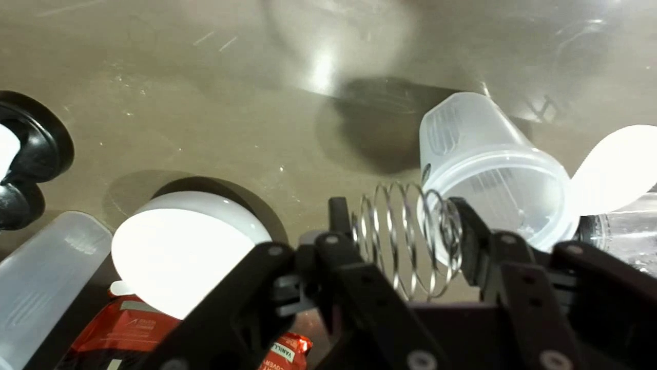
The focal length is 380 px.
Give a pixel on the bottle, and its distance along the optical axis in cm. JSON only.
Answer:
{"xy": [464, 128], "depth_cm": 26.1}

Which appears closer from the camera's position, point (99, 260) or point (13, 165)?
point (13, 165)

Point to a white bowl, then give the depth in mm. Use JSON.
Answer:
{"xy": [185, 257], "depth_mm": 368}

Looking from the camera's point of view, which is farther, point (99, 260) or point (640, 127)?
point (99, 260)

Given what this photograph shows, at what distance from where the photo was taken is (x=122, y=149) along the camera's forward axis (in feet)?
1.268

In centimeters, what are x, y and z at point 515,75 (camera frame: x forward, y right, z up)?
(30.7, 15.0, 9.0)

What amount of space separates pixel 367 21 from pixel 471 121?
4.41 inches

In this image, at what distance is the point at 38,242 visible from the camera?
16.08 inches

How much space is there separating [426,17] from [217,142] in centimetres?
21.9

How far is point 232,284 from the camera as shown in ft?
0.332

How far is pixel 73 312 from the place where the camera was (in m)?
0.434

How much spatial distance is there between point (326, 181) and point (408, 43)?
0.497ft

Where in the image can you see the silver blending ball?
(392,241)

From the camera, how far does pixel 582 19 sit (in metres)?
0.279

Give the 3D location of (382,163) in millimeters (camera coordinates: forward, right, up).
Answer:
(365, 50, 22)

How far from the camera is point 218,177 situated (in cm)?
39.3

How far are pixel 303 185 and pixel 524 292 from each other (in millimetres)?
307

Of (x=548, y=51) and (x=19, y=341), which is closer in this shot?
(x=548, y=51)

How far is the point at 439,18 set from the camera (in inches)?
11.35

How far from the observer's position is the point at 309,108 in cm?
34.0
